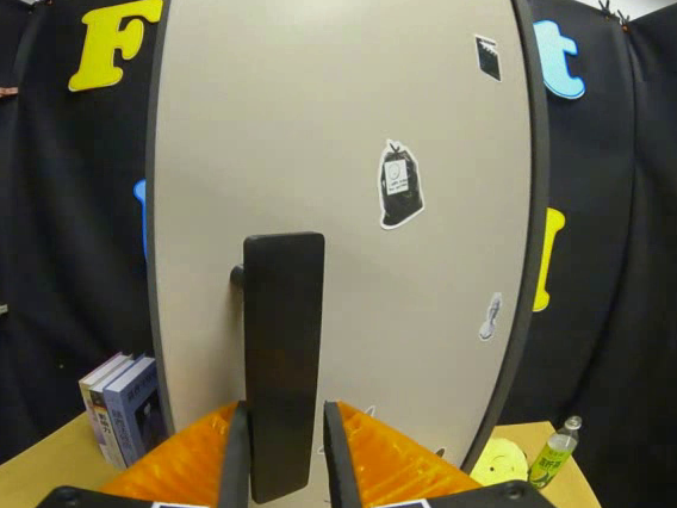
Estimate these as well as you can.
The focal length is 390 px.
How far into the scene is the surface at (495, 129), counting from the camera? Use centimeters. Estimated at 30.6 cm.
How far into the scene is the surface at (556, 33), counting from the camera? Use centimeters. Estimated at 84.1 cm.
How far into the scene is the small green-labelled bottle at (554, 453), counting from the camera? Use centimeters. Estimated at 54.9 cm.
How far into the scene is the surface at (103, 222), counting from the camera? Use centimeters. Estimated at 84.5 cm.
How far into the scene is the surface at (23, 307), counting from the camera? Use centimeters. Estimated at 83.4 cm.
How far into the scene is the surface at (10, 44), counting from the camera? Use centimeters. Estimated at 70.8 cm.
